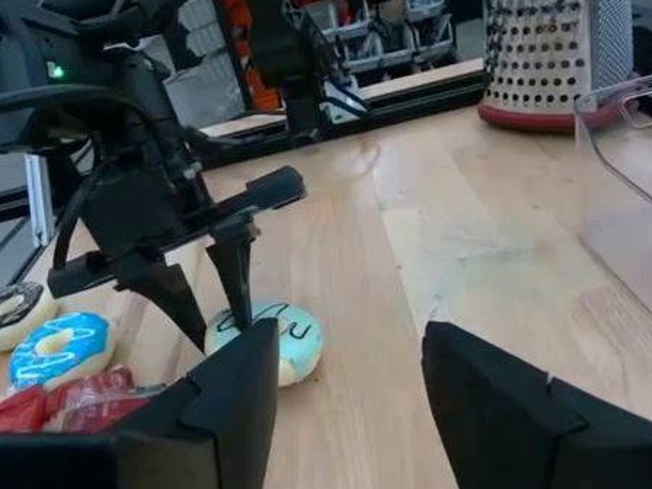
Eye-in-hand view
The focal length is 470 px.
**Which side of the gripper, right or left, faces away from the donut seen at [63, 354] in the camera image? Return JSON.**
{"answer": "right"}

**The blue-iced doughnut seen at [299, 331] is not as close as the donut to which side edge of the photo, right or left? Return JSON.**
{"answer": "left"}

